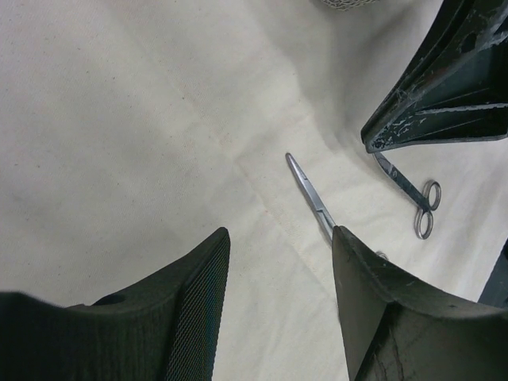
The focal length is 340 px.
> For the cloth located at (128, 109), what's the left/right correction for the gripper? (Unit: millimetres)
Best guess: 69mm to the left.
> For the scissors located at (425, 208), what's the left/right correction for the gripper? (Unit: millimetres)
Best guess: 127mm to the right.
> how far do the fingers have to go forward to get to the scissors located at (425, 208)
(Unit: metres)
Estimated 0.101m.
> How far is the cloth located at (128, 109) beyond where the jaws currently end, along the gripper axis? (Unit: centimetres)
Roughly 4.7cm ahead of the tips.
